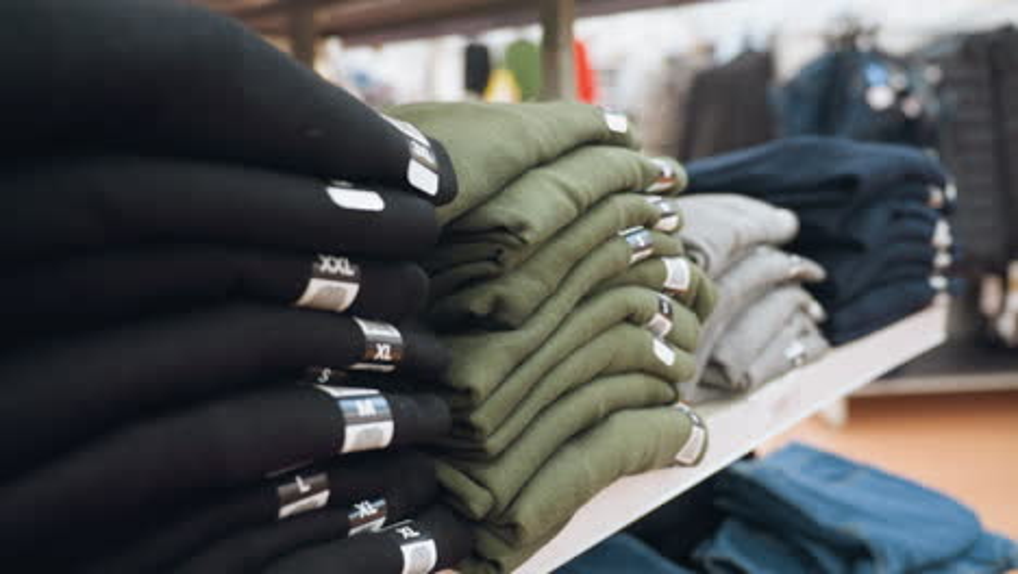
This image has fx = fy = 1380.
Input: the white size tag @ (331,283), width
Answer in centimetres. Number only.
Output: 3.9
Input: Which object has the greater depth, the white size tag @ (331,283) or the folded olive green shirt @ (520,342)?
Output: folded olive green shirt
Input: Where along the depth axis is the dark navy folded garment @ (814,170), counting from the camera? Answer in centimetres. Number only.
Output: 171.1
